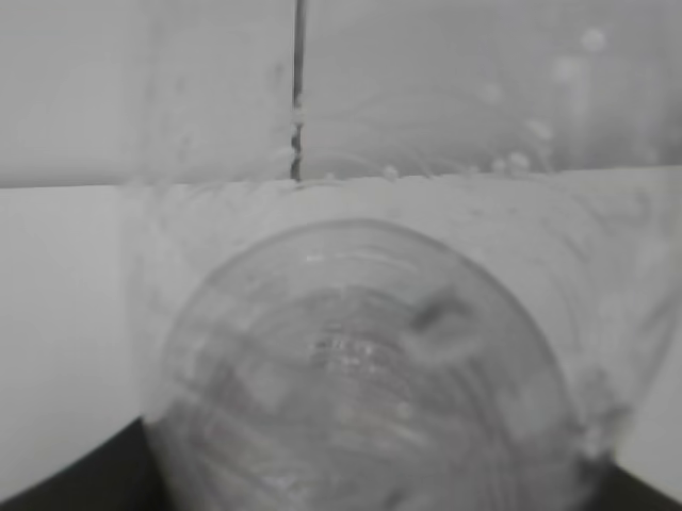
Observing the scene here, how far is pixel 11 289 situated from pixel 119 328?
0.07 meters

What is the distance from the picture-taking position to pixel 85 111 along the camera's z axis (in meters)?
0.35

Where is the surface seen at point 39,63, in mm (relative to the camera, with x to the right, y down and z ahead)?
(-189, -110, 333)

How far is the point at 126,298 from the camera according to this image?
0.891 feet

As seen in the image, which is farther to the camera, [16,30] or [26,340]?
[16,30]

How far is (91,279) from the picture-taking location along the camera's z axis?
0.28m

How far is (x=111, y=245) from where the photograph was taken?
0.31 metres

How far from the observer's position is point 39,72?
0.34 metres

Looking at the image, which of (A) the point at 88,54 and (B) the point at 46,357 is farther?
(A) the point at 88,54

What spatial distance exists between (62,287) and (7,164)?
0.14 metres

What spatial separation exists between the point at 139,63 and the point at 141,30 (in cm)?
2.1

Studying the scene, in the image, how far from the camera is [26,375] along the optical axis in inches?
8.86

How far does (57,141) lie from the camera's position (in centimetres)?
36.1

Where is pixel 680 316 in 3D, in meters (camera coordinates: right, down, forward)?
(0.184, 0.043, 0.287)

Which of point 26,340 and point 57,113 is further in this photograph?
point 57,113

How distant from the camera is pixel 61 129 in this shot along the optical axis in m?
0.36

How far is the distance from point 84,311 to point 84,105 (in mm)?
162

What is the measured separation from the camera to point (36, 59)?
331 millimetres

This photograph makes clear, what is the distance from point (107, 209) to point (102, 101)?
74 millimetres

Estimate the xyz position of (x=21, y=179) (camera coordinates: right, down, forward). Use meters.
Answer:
(-0.223, -0.041, 0.370)

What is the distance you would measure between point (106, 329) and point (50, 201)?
0.14 m
